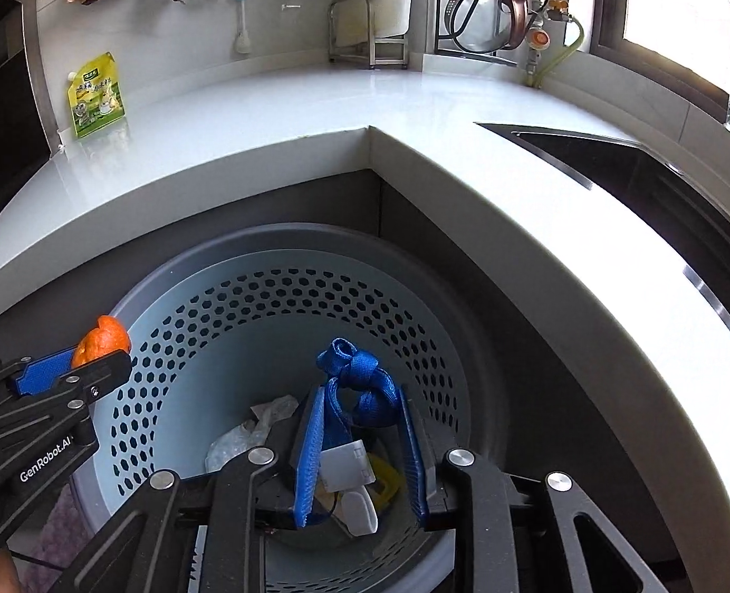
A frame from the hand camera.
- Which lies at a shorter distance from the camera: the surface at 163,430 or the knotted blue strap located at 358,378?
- the knotted blue strap located at 358,378
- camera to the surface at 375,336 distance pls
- ~275 mm
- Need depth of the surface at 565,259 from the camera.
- ~114 mm
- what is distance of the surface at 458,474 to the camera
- ~68 mm
